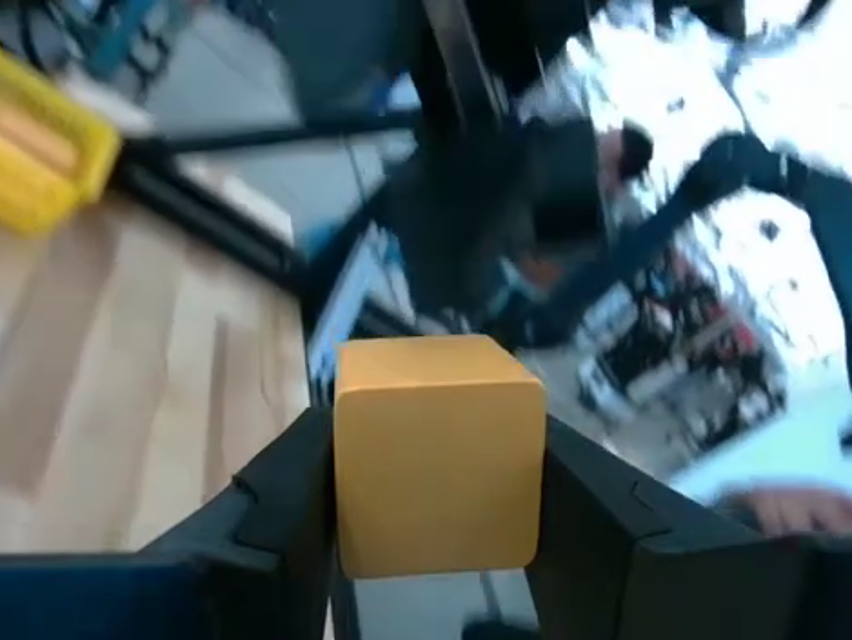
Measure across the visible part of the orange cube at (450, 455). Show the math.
Actual size ~ 3.0 cm
Endpoints: (335, 458), (544, 453)
Apparent size = sqrt((544 - 335)**2 + (458 - 453)**2) = 209 px
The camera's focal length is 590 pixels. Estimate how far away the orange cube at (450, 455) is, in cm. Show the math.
Distance from the camera = focal length * actual size / apparent size = 590 * 3.0 / 209 = 8.5 cm
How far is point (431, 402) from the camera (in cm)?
7.9
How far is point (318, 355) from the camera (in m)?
0.54
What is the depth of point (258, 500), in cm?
6.9
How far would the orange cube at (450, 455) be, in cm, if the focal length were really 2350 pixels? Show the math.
Distance from the camera = focal length * actual size / apparent size = 2350 * 3.0 / 209 = 33.7 cm
